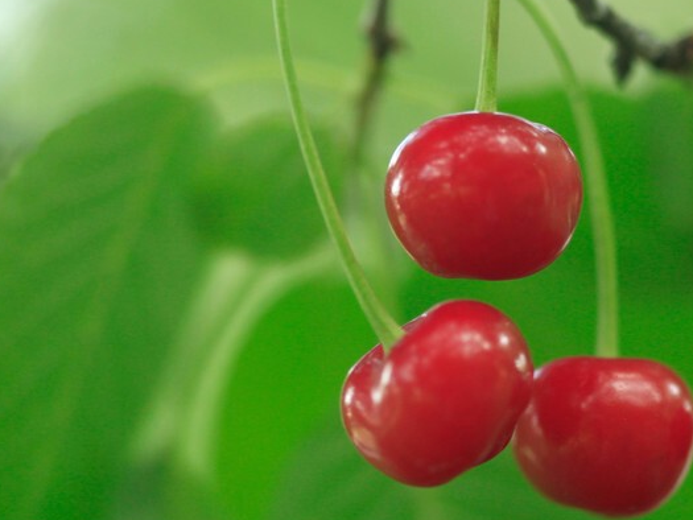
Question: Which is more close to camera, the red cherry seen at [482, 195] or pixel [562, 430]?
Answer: red cherry seen at [482, 195]

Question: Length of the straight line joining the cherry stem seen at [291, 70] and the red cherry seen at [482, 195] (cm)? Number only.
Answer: 2.6

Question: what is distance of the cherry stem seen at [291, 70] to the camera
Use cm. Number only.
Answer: 16.0

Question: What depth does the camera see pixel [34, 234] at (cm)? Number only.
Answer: 21.2

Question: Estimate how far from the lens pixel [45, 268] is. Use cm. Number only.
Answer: 21.4

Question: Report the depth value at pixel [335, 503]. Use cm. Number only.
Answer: 23.2

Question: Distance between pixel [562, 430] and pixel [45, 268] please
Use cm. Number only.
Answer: 8.2

